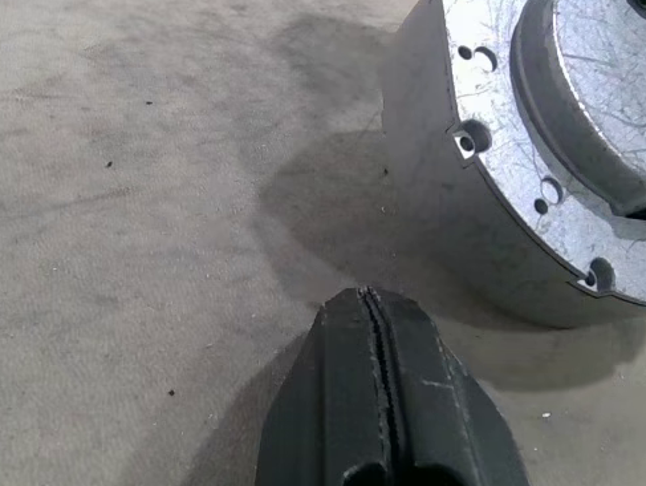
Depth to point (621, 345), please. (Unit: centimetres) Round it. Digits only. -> 12
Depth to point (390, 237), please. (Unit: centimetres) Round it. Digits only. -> 13
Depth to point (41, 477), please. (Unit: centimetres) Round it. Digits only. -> 8
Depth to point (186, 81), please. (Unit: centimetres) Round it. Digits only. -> 16
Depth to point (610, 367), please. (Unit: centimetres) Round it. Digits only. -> 12
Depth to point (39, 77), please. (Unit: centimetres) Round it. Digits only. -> 14
